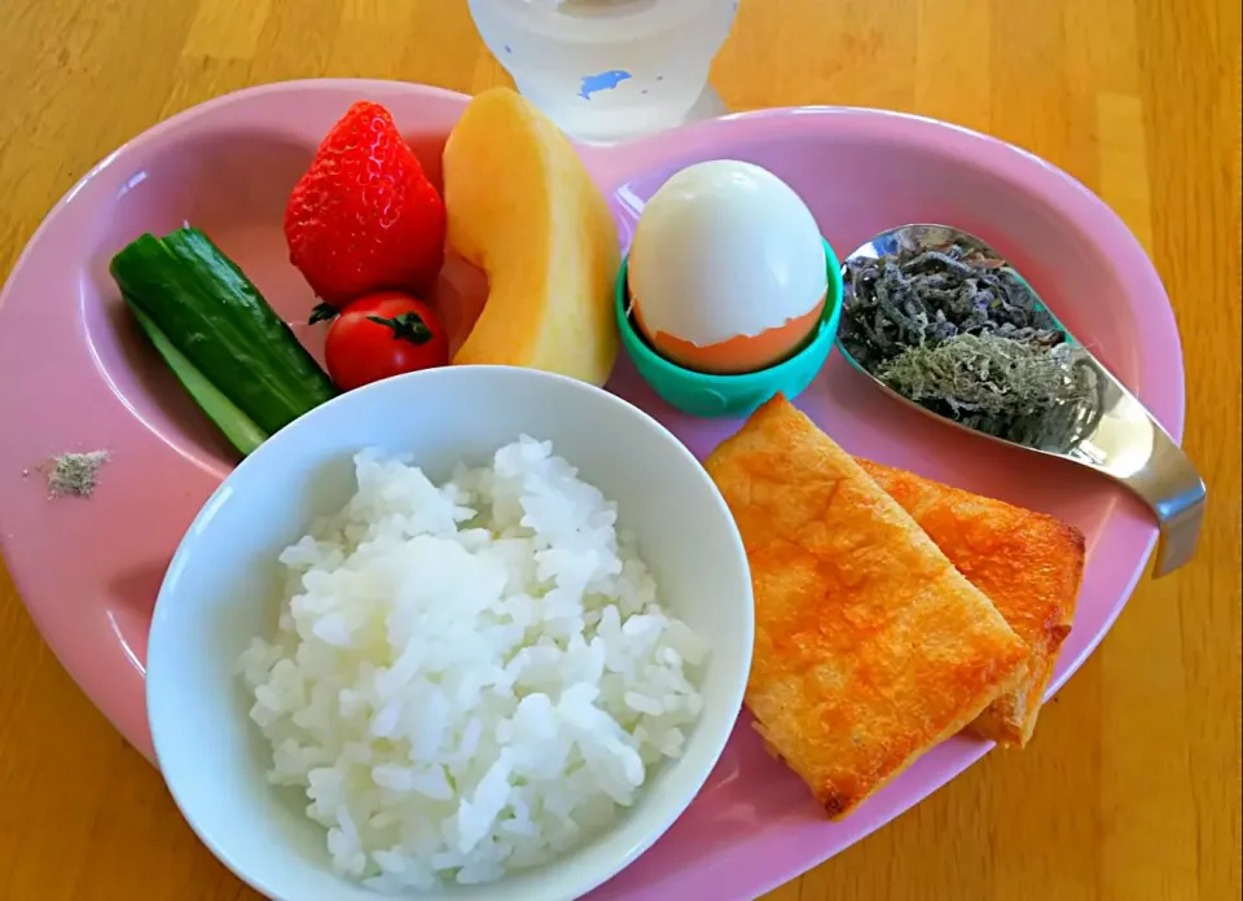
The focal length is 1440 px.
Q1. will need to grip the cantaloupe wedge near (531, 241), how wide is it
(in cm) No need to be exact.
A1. Close to 4 centimetres.

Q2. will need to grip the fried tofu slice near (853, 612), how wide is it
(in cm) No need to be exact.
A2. Close to 5 centimetres.

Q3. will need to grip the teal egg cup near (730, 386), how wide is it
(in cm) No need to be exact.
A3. Close to 5 centimetres.

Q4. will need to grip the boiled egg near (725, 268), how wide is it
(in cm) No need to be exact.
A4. Close to 4 centimetres.

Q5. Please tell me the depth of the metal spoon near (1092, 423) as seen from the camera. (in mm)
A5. Close to 342 millimetres.

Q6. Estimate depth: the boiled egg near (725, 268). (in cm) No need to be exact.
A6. Close to 32 centimetres.

